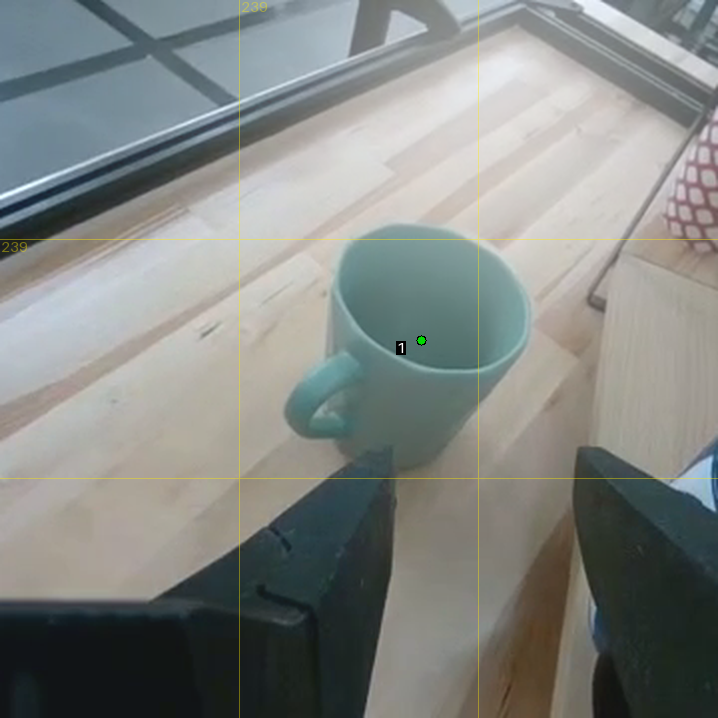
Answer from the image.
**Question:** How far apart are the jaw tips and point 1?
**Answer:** About 24.7 cm

